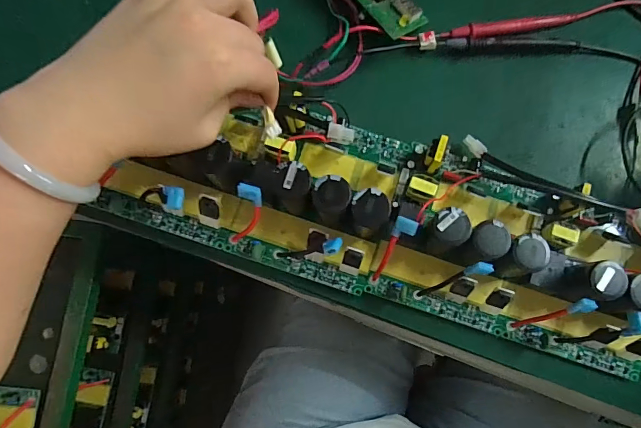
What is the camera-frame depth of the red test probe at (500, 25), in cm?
36.3
